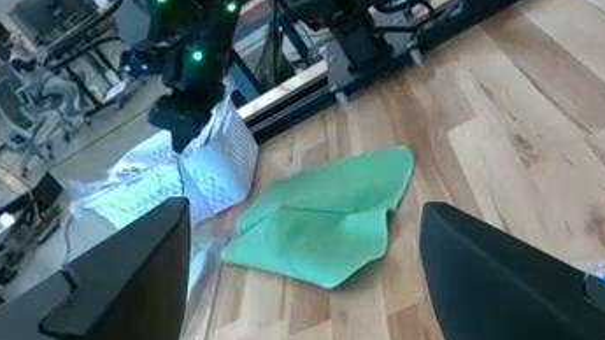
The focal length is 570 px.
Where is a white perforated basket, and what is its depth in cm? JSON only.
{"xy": [213, 176], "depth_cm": 65.3}
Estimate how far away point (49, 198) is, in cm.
419.4
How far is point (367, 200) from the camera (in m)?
0.519
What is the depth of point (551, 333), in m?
0.066
